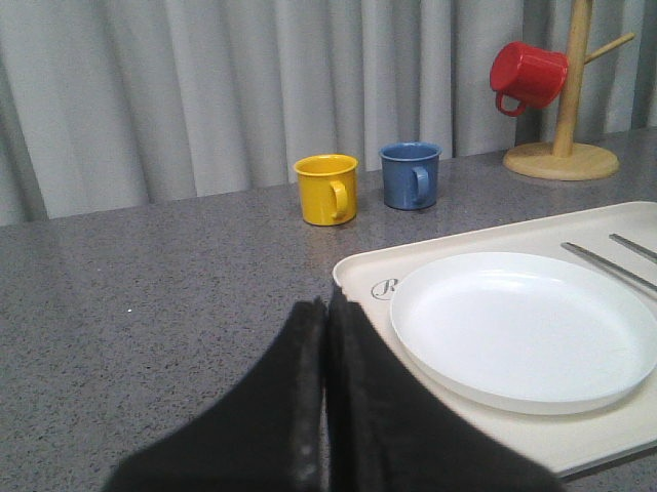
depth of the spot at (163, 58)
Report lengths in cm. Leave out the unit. 67.0
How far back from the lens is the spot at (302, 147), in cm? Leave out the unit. 75.5
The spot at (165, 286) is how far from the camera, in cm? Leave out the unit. 50.1
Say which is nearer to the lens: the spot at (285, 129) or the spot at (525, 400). spot at (525, 400)
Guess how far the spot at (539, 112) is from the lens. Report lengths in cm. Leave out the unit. 84.8
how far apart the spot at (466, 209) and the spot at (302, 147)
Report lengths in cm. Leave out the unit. 26.6
